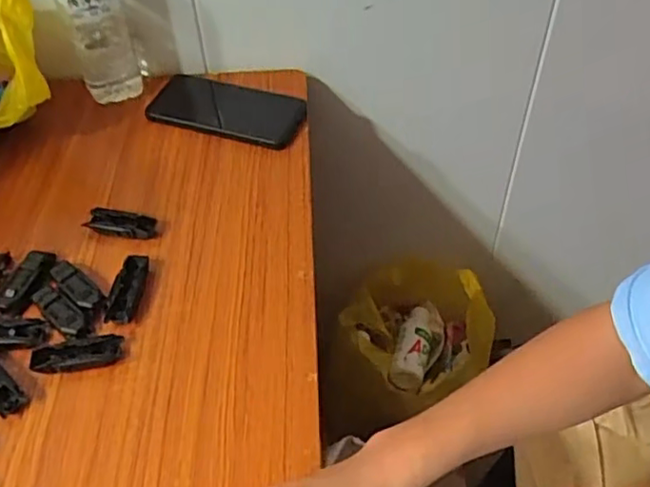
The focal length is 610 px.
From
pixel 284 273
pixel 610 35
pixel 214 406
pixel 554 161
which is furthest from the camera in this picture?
pixel 554 161

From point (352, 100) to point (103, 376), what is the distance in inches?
18.07

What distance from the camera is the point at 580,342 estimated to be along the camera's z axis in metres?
0.40

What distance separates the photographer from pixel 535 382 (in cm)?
38.8

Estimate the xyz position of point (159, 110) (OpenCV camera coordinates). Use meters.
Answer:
(-0.182, -0.146, 0.671)

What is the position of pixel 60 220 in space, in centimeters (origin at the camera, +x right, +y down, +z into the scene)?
(-26.0, -2.3, 60.0)

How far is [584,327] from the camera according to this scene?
408 millimetres

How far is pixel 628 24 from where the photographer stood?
2.334ft

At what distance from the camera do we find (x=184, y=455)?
1.377 feet

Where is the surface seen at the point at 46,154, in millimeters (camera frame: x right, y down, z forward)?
(-292, -93, 640)

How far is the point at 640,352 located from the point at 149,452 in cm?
32.9

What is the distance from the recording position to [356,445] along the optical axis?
512 mm

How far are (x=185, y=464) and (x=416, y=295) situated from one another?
0.66 metres

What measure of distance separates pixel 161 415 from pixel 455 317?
2.277ft

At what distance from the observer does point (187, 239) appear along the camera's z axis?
0.55 m

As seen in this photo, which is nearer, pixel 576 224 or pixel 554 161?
pixel 554 161

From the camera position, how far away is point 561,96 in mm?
752

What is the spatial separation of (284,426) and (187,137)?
0.35m

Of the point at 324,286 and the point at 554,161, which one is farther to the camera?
the point at 324,286

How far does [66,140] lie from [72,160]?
2.7 cm

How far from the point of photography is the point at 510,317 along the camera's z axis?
3.590ft

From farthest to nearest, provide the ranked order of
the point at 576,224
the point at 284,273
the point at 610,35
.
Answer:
1. the point at 576,224
2. the point at 610,35
3. the point at 284,273

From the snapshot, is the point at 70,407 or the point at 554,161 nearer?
the point at 70,407
